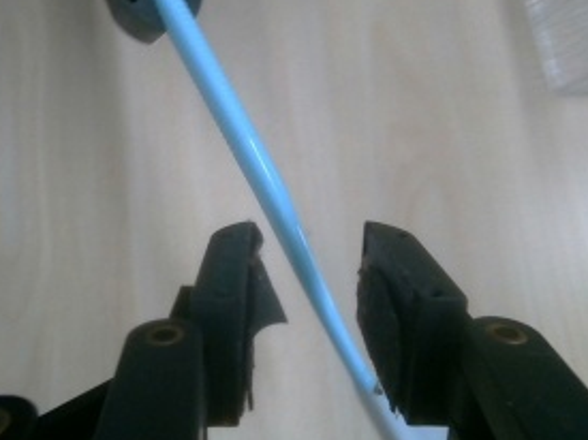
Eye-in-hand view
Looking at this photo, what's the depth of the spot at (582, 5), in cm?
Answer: In this image, the depth of the spot at (582, 5) is roughly 25.4cm.
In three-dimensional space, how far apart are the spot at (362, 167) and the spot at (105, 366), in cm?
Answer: A straight line from the spot at (362, 167) to the spot at (105, 366) would be 14.9cm long.
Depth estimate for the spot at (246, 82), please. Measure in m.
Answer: The z-distance from the camera to the spot at (246, 82) is 0.223m.
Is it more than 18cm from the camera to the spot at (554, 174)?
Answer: yes
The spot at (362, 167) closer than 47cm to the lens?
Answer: yes
